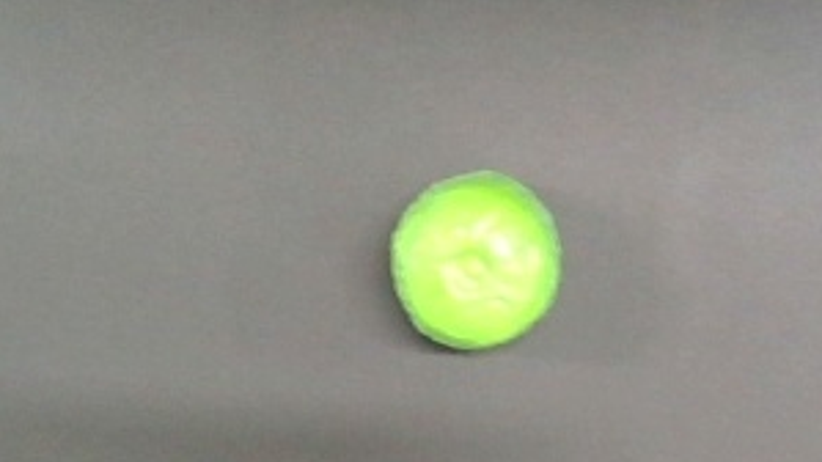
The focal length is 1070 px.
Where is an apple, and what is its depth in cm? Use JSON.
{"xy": [476, 259], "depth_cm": 41.6}
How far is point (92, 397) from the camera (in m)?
0.492
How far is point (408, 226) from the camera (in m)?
0.425
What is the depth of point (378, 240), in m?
0.486
